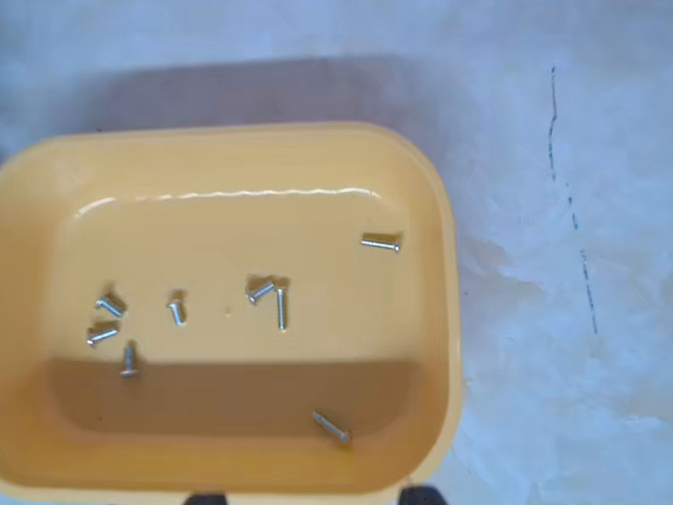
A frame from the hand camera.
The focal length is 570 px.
> I need the actual distance from the spot at 434,107 to the spot at 628,350, not the on-screen one.
A: 164 millimetres
B: 230 millimetres
C: 116 millimetres
D: 323 millimetres
A: 164 millimetres
> At what distance from the camera does the spot at 158,148 appear?
A: 566 millimetres
B: 294 millimetres
B: 294 millimetres
> If I'm looking through this camera, how far away is the spot at 371,180?
A: 576 millimetres
B: 184 millimetres
C: 325 millimetres
D: 104 millimetres
C: 325 millimetres
> What distance separates the spot at 193,68 from the camera?
A: 190 millimetres
B: 361 millimetres
B: 361 millimetres
> Need depth of the spot at 624,436 from the camera.
A: 163 millimetres
B: 85 millimetres
C: 602 millimetres
D: 313 millimetres
D: 313 millimetres
> Taking depth into account, what's the distance between the spot at 371,180 and the spot at 481,122?
A: 147 millimetres
B: 77 millimetres
C: 532 millimetres
D: 279 millimetres
B: 77 millimetres
